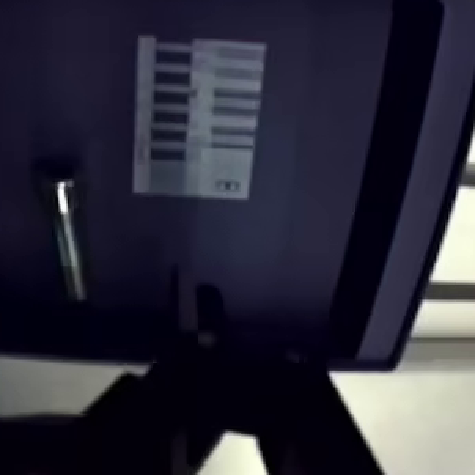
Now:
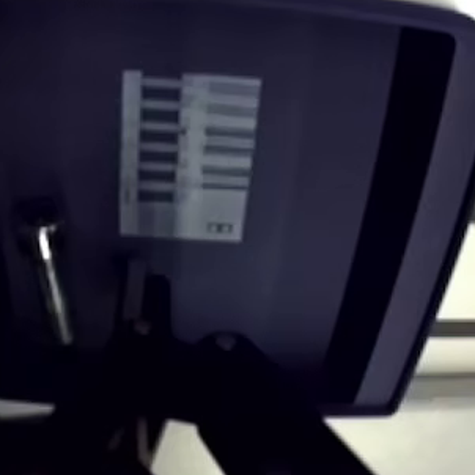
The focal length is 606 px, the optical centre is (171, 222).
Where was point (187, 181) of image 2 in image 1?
[197, 141]
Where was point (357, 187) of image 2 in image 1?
[356, 148]
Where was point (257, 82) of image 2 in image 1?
[262, 47]
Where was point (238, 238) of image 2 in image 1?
[244, 196]
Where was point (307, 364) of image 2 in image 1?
[310, 322]
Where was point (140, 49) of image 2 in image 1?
[153, 16]
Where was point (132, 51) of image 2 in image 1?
[145, 18]
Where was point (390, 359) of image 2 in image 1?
[389, 313]
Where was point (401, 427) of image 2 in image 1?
[401, 385]
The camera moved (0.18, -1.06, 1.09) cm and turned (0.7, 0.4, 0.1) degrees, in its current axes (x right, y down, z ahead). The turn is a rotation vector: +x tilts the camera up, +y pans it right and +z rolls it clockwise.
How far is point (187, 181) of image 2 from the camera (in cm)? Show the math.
Same point in image 1: (197, 141)
Lens distortion: small
With the camera's turn undone = (197, 141) rotated by (-0.7, -0.4, -0.1) degrees = (193, 149)
Shift in y = 149 - 181 = -32 px
Pixels from centre = 149 - 222 = -73 px
Depth = (focal length × move down - pixels from centre × move ahead) / shift = (606 × (-1.06) - (-73) × 1.09) / (-32) = (-642.36 - (-79.57)) / (-32) = -562.79 / (-32) = 17.6 cm
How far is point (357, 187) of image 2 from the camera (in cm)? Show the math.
Same point in image 1: (356, 148)
Lens distortion: too large to triangulate
Depth by eye ≈ 16.7 cm
